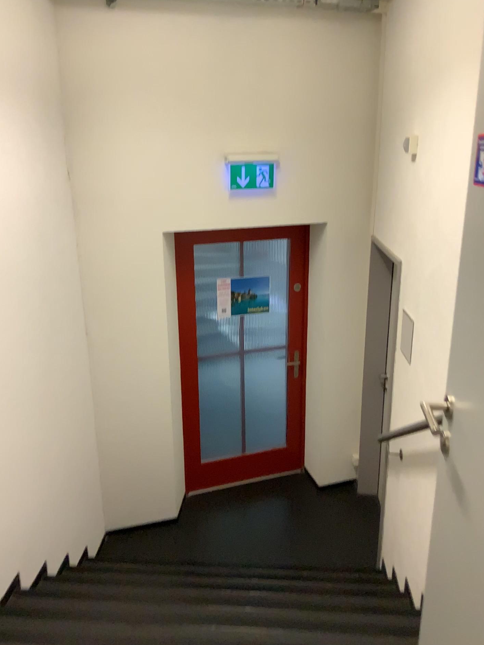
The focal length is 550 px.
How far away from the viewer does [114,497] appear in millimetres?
3750

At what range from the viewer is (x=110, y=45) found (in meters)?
2.99

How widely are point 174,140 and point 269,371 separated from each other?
6.43 feet

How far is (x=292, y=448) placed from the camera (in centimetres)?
451

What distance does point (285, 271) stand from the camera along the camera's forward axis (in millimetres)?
4198

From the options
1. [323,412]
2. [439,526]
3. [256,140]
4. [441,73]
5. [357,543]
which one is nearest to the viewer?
[439,526]

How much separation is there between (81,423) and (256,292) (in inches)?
61.6

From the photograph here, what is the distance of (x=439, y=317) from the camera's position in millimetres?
2038

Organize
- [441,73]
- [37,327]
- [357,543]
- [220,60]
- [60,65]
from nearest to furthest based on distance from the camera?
[441,73] < [37,327] < [60,65] < [220,60] < [357,543]

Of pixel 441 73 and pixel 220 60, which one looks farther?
pixel 220 60

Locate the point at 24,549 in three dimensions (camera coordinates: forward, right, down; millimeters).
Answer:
(2577, -1019, 1065)

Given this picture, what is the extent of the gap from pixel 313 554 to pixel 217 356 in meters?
1.55

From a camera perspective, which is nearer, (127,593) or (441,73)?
(441,73)

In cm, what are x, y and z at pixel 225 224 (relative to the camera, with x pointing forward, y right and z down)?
(349, -10, -63)

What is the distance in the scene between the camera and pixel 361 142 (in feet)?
12.1

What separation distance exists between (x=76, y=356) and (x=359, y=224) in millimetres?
2112

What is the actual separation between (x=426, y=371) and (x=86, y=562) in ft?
7.53

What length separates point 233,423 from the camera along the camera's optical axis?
14.2 feet

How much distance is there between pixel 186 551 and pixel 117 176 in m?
2.43

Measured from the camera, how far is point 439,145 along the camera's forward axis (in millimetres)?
2089

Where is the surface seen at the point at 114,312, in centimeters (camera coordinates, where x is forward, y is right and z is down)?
(343, -80, -6)

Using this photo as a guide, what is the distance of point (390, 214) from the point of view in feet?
10.1
